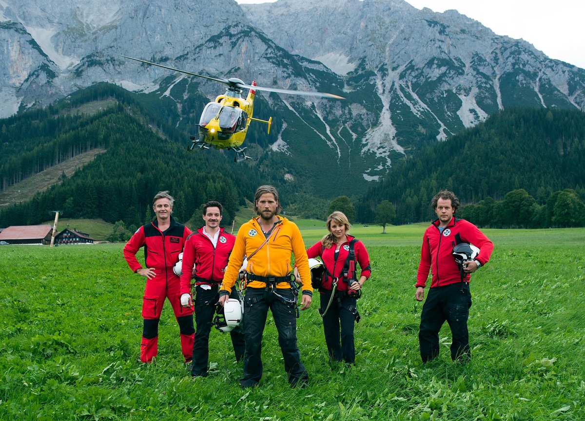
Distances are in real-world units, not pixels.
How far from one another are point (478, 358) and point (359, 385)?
7.97 ft

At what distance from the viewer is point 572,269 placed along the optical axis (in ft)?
53.0

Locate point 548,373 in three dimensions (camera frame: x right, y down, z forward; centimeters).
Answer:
(371, 236, 580)

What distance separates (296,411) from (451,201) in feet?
12.8

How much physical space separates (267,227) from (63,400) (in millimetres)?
3337

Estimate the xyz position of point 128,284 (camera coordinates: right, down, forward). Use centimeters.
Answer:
(-634, 287, 1553)

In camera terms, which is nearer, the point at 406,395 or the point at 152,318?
the point at 406,395

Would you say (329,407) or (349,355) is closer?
(329,407)

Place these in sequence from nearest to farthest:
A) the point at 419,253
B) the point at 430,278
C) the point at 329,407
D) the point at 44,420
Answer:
1. the point at 44,420
2. the point at 329,407
3. the point at 430,278
4. the point at 419,253

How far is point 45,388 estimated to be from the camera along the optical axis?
4.66 metres

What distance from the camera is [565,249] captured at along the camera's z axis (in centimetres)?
2500

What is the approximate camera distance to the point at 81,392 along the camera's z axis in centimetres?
463

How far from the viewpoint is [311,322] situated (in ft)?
34.3

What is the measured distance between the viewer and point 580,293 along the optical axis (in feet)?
39.0

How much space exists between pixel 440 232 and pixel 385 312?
5.27 metres

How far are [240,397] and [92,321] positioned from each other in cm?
579

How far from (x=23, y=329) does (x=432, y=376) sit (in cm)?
798

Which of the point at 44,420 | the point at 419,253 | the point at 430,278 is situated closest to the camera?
the point at 44,420

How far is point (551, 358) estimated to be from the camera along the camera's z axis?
6.56 metres

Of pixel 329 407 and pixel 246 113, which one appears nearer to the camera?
pixel 329 407

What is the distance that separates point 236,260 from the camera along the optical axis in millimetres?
6191

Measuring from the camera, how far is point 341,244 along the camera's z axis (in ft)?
22.8

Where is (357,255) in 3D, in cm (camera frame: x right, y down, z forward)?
(113, 78, 700)
